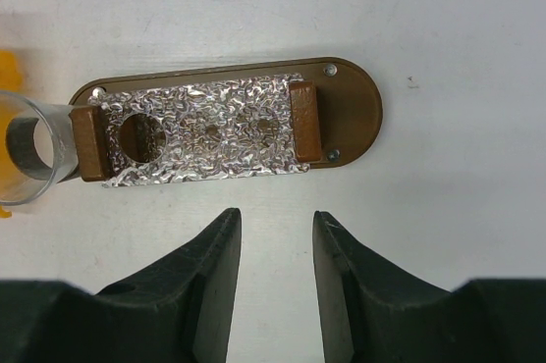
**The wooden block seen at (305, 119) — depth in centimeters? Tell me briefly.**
The wooden block seen at (305, 119) sits about 27.7 centimeters away.

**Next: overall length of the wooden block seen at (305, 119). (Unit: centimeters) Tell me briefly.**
It's about 5.7 centimeters long.

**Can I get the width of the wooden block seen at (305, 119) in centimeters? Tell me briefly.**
It's about 1.8 centimeters across.

